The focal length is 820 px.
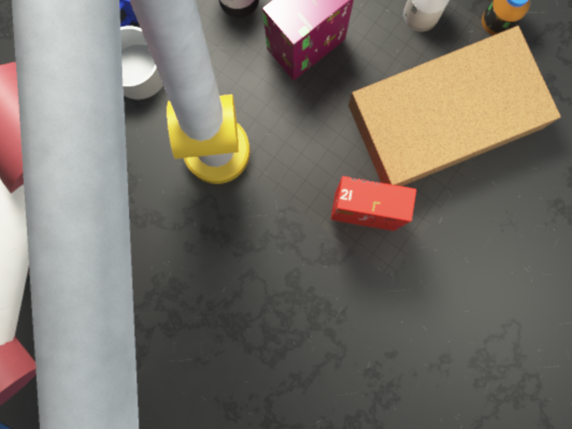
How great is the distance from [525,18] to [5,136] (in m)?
0.794

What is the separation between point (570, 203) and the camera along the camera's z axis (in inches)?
46.14

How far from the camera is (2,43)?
1.200m

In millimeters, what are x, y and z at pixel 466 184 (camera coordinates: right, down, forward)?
(256, -43, 1176)

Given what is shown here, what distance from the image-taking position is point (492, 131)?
109.8 cm

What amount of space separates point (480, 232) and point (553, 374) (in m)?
0.216

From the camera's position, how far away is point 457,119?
1.100 metres

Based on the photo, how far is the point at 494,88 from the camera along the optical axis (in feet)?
3.620

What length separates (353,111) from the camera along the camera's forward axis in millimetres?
1162

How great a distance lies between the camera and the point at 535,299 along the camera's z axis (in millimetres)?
1160

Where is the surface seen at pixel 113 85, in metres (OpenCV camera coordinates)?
(-0.089, -0.067, 0.423)

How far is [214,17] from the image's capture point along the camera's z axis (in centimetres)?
120.0

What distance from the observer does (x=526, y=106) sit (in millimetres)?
1101

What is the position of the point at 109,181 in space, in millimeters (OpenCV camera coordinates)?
(-92, -17, 429)
